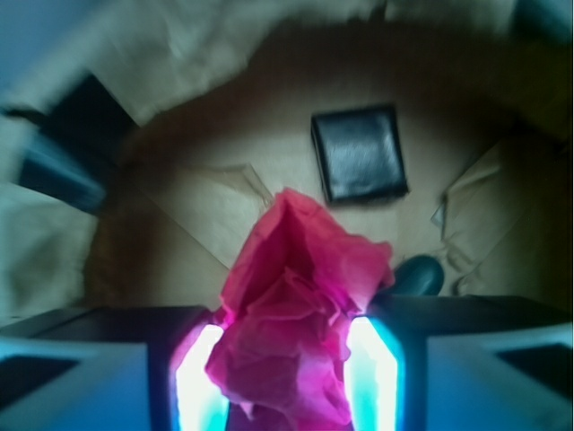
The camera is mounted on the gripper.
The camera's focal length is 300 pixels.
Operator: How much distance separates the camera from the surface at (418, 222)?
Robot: 16.8 centimeters.
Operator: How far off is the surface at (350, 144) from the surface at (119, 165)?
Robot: 14.1 centimeters.
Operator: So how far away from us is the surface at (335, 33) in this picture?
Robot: 17.3 centimeters.
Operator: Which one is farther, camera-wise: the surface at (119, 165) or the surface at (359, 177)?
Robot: The surface at (119, 165).
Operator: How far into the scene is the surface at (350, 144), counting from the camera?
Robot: 15.6 centimeters.
